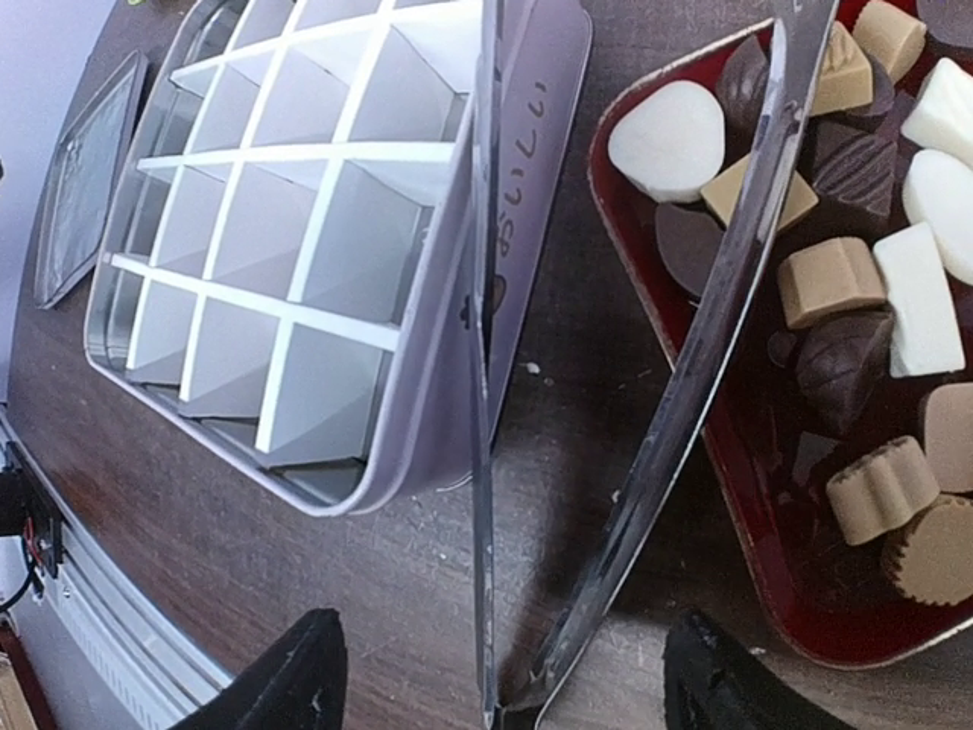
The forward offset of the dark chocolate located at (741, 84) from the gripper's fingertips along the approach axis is 6.8 cm.
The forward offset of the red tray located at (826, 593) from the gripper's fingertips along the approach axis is 1.2 cm.
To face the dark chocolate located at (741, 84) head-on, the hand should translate 6.2 cm right and 10.9 cm up.
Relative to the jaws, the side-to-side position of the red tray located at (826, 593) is 8.7 cm right.
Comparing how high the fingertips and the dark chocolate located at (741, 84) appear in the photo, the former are lower.
